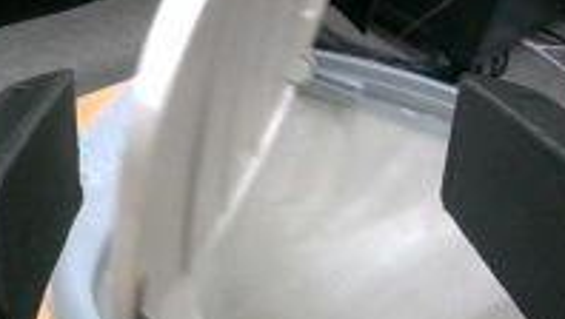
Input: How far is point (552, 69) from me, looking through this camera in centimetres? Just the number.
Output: 189.8
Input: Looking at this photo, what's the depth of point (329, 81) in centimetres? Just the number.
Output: 28.1
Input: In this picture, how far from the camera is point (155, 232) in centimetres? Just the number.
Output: 16.0
